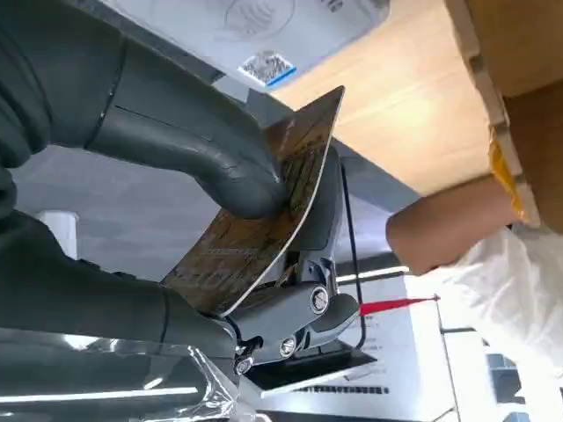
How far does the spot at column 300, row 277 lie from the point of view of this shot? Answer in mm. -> 128 mm
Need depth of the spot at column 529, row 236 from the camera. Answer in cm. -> 55.9 cm
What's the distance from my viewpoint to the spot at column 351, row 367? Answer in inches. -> 41.0 in
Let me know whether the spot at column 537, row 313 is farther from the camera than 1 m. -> no
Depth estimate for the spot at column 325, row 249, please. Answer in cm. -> 13.3 cm
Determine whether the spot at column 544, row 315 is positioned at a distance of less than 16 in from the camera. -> no
